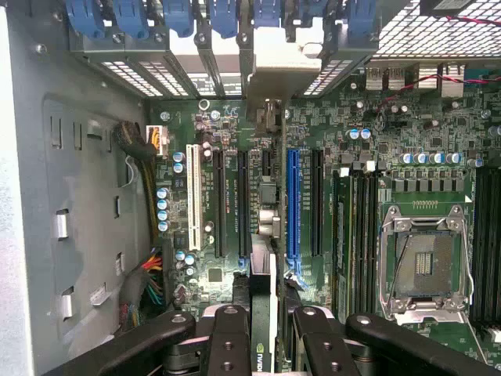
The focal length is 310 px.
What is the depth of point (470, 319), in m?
0.282
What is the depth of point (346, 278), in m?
0.277
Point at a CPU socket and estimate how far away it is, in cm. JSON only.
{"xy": [425, 274], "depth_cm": 28.0}
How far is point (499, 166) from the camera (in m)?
0.271
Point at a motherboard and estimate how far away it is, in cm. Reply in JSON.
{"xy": [387, 180], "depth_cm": 27.5}
